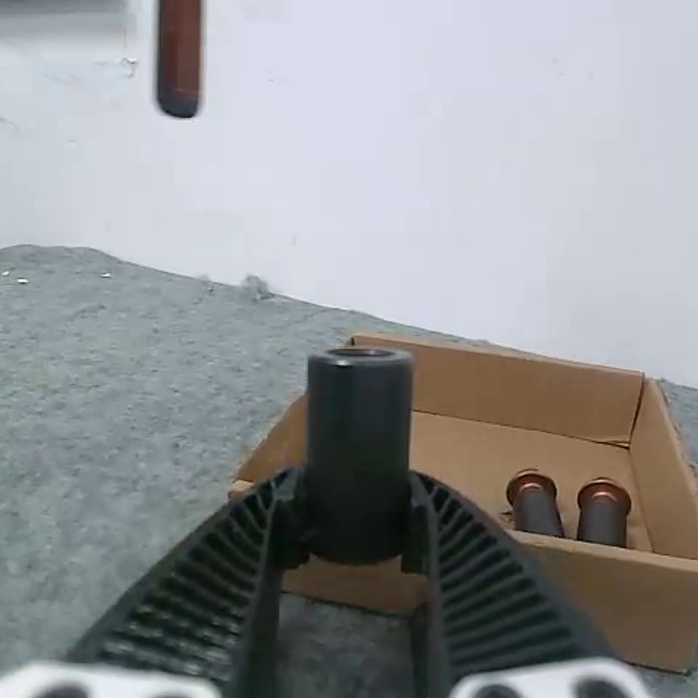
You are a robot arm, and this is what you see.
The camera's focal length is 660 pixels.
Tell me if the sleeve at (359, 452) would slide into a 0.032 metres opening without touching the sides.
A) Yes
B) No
A
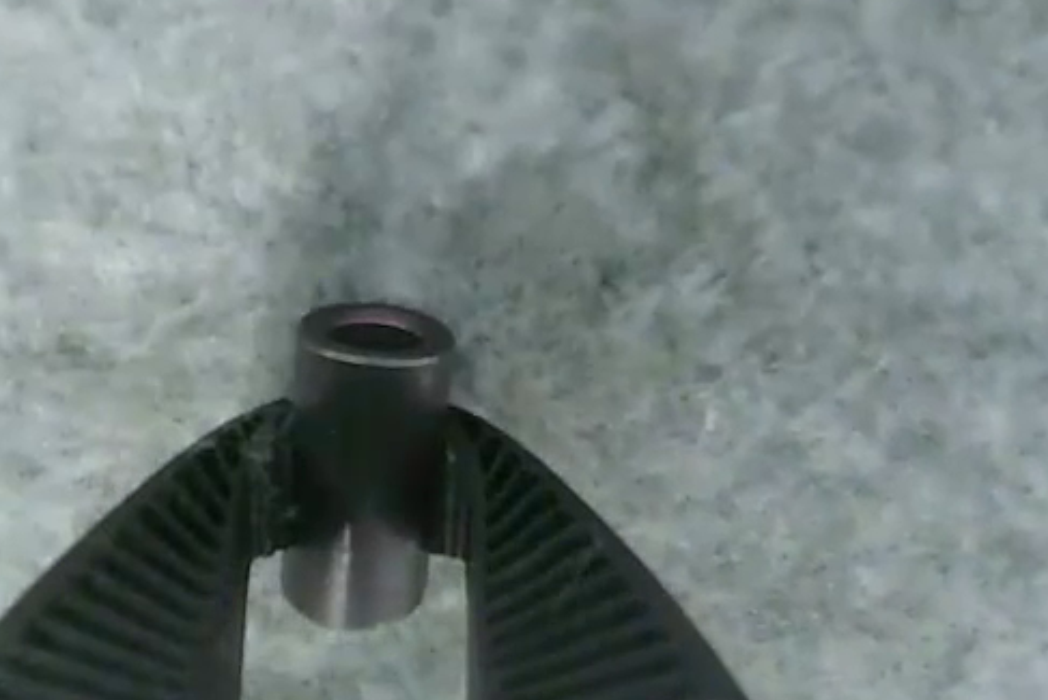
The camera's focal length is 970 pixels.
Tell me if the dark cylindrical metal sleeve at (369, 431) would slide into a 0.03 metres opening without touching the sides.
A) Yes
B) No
A
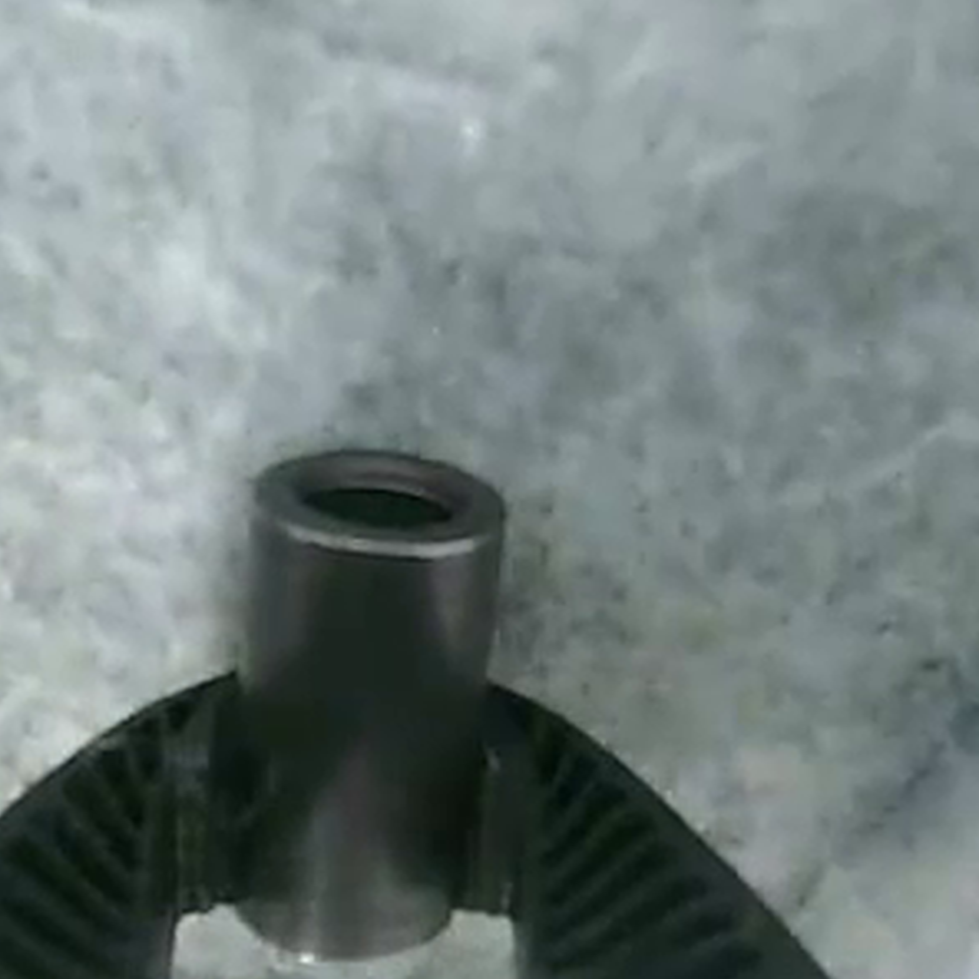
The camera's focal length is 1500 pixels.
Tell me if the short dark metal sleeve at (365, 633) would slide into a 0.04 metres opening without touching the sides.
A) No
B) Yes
B
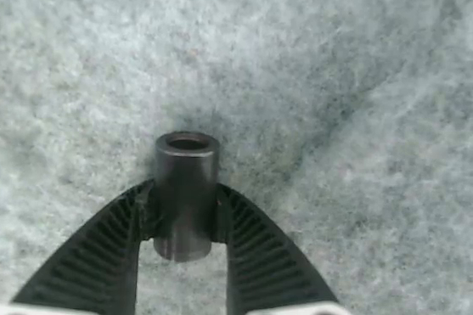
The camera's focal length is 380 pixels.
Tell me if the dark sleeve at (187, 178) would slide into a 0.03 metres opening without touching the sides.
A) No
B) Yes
B
